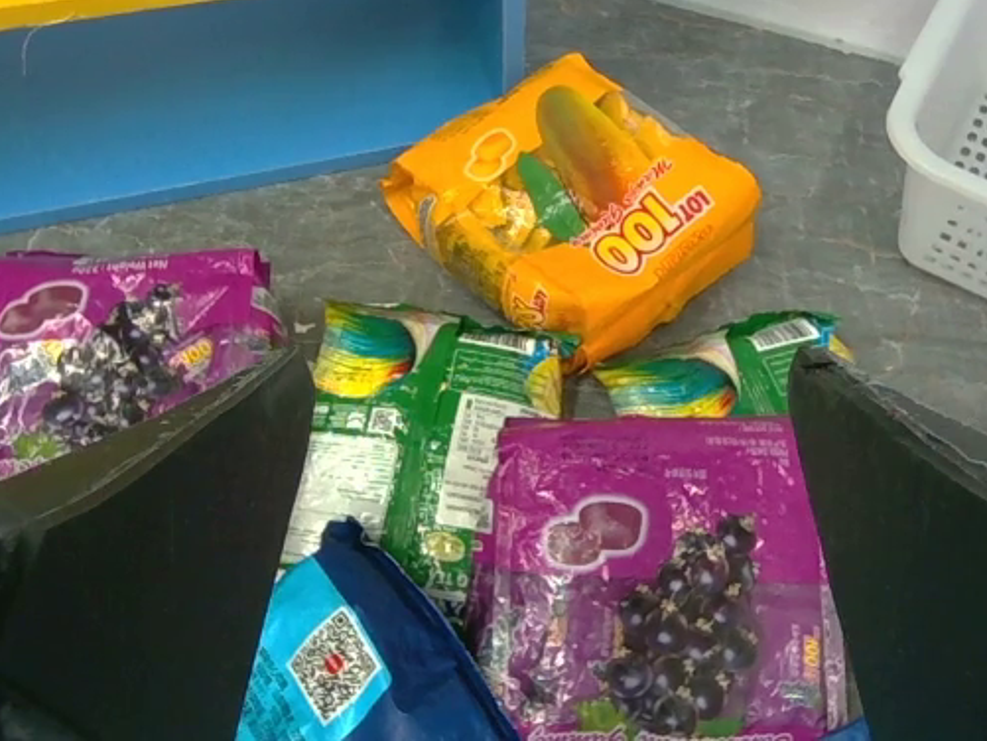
Question: In reach or out of reach: with a 3 inches straight-line reach from the fingertips, is the shiny blue candy bag at pixel 367,673 within reach? (Y/N)
Answer: N

Question: Could you check whether the purple candy bag at pixel 93,337 is right or left of the gripper in this image?
Answer: Left

Question: Is the orange bag at pixel 576,207 within reach for the gripper fingertips if they can only go 20 inches in a straight line? (Y/N)
Answer: Y

Question: is the orange bag at pixel 576,207 down or up from the purple candy bag at pixel 93,337 in the frame
Answer: Up

